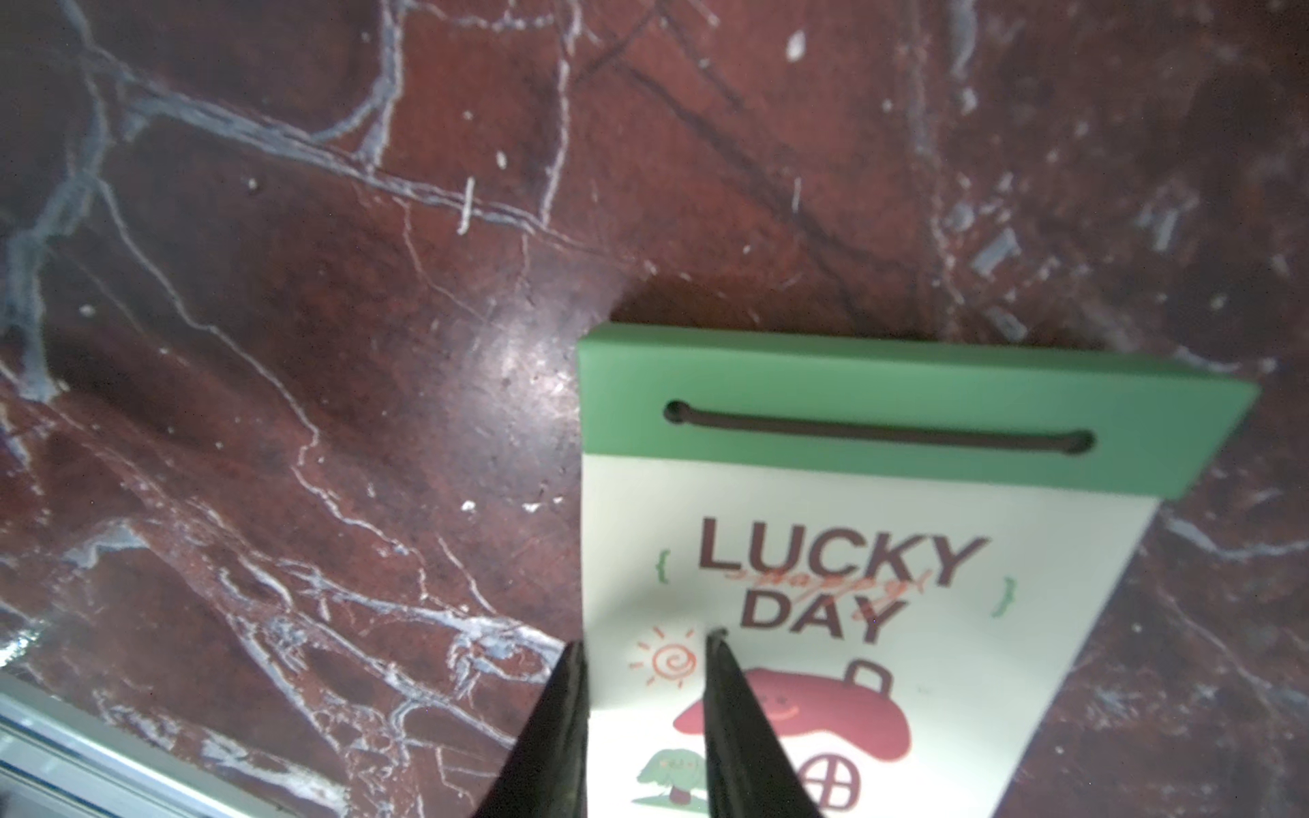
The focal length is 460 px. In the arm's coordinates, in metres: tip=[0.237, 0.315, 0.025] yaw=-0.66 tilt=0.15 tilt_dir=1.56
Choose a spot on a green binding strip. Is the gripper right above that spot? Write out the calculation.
Green binding strip: at (1156, 410)
Where the gripper would land: (646, 664)
Error right in the image ≈ 0.073 m
Error up in the image ≈ 0.057 m
Image right, in the arm's axes = (cos(yaw), sin(yaw)) = (cos(-0.66), sin(-0.66)) = (0.790, -0.613)
Image up, in the arm's axes = (-sin(yaw), cos(yaw)) = (0.613, 0.790)
Move = error right · image right + error up · image up = 0.073 · (0.790, -0.613) + 0.057 · (0.613, 0.790) = (0.093, 0.000) m
New position = tip + move = (0.237, 0.315) + (0.093, 0.000) = (0.330, 0.315) m
Distance to move = √(0.093² + 0.000²) = 0.093 m
Lined up (within 0.02 m)? 0.093 ≥ 0.02, so no
